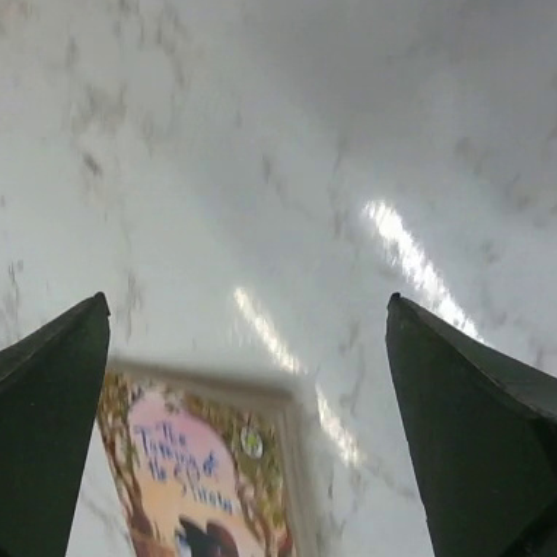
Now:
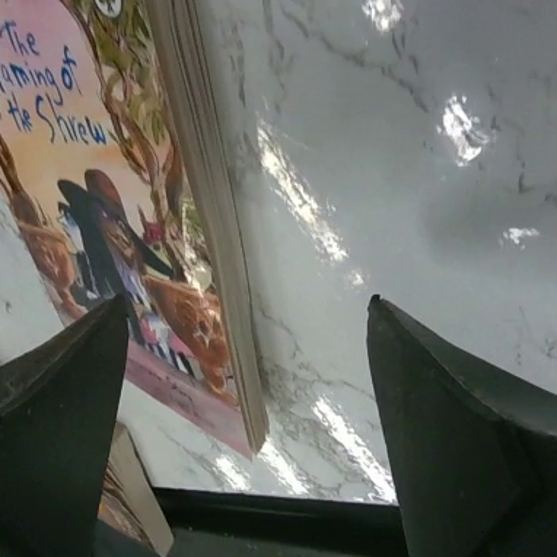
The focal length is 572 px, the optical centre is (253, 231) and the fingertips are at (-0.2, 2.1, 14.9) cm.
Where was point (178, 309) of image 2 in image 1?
out of view
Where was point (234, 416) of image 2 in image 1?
out of view
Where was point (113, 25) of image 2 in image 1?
[253, 461]
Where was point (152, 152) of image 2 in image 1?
[270, 532]
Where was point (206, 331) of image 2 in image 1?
out of view
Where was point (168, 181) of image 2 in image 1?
[280, 551]
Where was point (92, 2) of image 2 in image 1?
[240, 444]
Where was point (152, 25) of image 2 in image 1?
[282, 470]
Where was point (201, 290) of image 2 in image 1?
out of view
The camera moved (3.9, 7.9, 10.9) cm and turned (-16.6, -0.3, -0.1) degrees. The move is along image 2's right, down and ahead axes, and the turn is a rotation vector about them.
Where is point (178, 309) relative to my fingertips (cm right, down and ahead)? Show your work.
Match in image 1: out of view, so can't triangulate
Depth: about 20.7 cm
Right of the camera = (x - centre x) * depth / focal length = (178 - 253) * 20.7 / 572 = -2.7 cm
Down from the camera = (y - centre y) * depth / focal length = (309 - 231) * 20.7 / 572 = 2.8 cm
Offset = (right, down, depth) - fingertips = (-2.7, 2.8, 20.7) - (-0.2, 2.1, 14.9) = (-2.5, 0.7, 5.8) cm
If I closed now, would that point be between the fingertips? no
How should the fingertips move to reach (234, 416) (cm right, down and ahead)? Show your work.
Match in image 1: out of view, so can't triangulate
Depth: about 22.4 cm
Right of the camera = (x - centre x) * depth / focal length = (234 - 253) * 22.4 / 572 = -0.7 cm
Down from the camera = (y - centre y) * depth / focal length = (416 - 231) * 22.4 / 572 = 7.2 cm
Offset = (right, down, depth) - fingertips = (-0.7, 7.2, 22.4) - (-0.2, 2.1, 14.9) = (-0.5, 5.1, 7.5) cm
If I closed now, would that point be between the fingertips? no
